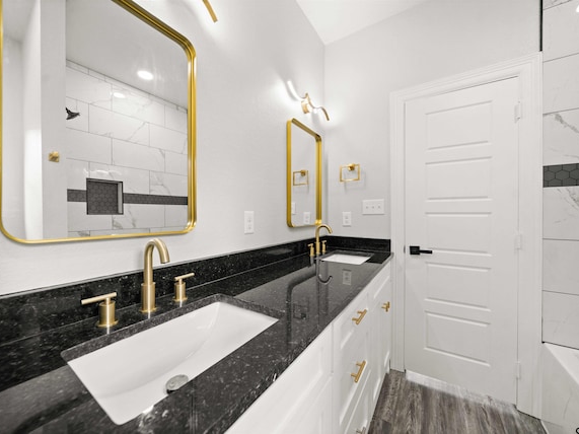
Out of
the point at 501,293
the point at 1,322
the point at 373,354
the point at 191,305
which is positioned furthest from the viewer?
the point at 501,293

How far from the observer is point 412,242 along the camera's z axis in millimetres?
1856

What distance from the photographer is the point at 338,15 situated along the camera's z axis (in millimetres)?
1929

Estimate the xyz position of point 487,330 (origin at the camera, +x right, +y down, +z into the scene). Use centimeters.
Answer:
(126, 72, 164)

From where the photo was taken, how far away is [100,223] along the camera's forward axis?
0.76 metres

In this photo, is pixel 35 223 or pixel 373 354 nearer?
pixel 35 223

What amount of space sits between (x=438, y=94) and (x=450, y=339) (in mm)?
1681

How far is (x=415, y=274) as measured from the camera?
1851mm

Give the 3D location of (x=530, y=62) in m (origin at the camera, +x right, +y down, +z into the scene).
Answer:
(1.41, -0.91, 1.51)

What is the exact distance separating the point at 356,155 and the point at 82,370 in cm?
202

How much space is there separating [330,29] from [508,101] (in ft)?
4.60

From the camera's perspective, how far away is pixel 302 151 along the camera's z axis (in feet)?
6.18

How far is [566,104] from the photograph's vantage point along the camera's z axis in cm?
142

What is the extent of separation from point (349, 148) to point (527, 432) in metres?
2.03

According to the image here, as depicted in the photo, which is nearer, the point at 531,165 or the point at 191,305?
the point at 191,305

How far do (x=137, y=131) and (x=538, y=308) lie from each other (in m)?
2.23

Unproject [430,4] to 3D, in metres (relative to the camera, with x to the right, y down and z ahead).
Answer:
(1.00, -1.51, 1.81)

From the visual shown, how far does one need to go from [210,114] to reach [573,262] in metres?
2.05

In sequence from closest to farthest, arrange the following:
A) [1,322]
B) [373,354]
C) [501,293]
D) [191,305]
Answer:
[1,322] < [191,305] < [373,354] < [501,293]

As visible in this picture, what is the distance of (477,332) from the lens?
1669 millimetres

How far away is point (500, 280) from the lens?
1599 mm

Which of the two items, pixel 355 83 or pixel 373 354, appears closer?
pixel 373 354

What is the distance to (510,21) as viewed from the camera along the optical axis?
1.57 metres
